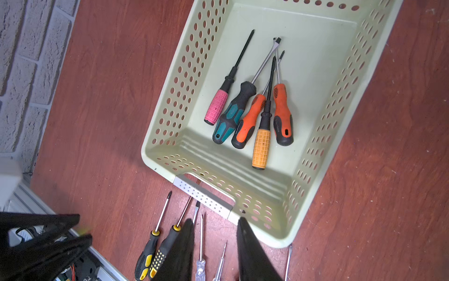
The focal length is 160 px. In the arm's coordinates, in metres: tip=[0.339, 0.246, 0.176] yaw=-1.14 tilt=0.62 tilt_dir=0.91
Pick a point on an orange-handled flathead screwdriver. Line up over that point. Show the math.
Orange-handled flathead screwdriver: at (244, 133)
Going straight down, the gripper lands at: (251, 181)
Offset right in the picture ≈ -0.008 m
Offset up in the picture ≈ 0.070 m
Picture right, in the arm's axes = (cos(yaw), sin(yaw)) = (cos(-1.14), sin(-1.14)) = (0.418, -0.909)
Picture up, in the arm's axes = (-sin(yaw), cos(yaw)) = (0.909, 0.418)
Move = offset right · picture right + offset up · picture up = -0.008 · (0.418, -0.909) + 0.070 · (0.909, 0.418) = (0.060, 0.037) m
Target = tip + move = (0.339, 0.246) + (0.060, 0.037) = (0.399, 0.283) m
Length of the move = √(0.060² + 0.037²) = 0.070 m
Already lined up (within 0.02 m)? 0.070 ≥ 0.02, so no
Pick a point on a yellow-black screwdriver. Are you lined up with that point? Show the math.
Yellow-black screwdriver: at (144, 261)
Going straight down, the gripper lands at: (251, 181)
Offset right in the picture ≈ -0.193 m
Offset up in the picture ≈ -0.146 m
Picture right, in the arm's axes = (cos(yaw), sin(yaw)) = (cos(-1.14), sin(-1.14)) = (0.418, -0.909)
Picture up, in the arm's axes = (-sin(yaw), cos(yaw)) = (0.909, 0.418)
Move = offset right · picture right + offset up · picture up = -0.193 · (0.418, -0.909) + (-0.146) · (0.909, 0.418) = (-0.213, 0.114) m
Target = tip + move = (0.339, 0.246) + (-0.213, 0.114) = (0.126, 0.360) m
Length of the move = √((-0.213)² + 0.114²) = 0.242 m
Lined up (within 0.02 m)? 0.242 ≥ 0.02, so no
